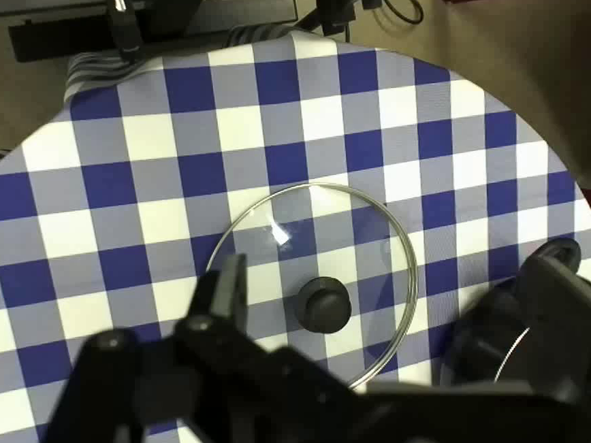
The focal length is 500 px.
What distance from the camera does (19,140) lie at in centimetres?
119.8

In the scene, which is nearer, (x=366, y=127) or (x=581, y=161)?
(x=366, y=127)

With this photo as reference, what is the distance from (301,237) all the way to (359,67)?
0.192 m

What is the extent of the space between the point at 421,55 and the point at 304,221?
1.181 m

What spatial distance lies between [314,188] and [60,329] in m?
0.293

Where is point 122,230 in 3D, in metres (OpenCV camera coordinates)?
(-0.171, 0.009, 0.491)

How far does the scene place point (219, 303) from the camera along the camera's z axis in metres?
0.127

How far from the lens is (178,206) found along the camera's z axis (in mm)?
503

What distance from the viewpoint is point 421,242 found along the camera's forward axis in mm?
592

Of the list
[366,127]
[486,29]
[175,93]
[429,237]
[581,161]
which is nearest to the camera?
[175,93]

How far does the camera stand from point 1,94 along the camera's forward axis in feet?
3.827

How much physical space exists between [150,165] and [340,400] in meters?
0.438

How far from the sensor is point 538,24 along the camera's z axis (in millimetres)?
1636

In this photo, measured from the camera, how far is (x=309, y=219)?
544mm

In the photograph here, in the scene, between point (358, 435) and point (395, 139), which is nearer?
point (358, 435)

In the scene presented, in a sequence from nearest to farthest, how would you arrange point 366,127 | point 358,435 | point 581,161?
point 358,435, point 366,127, point 581,161

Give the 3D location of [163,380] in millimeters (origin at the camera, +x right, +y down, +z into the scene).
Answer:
(-29, 35, 108)

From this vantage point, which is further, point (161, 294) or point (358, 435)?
point (161, 294)

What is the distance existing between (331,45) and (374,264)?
0.806 feet

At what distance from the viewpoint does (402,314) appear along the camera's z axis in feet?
1.967

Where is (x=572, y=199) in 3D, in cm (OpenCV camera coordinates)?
(35.5, -2.9, 64.6)

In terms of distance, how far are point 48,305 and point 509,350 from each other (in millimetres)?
474

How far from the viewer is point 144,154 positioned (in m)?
0.484
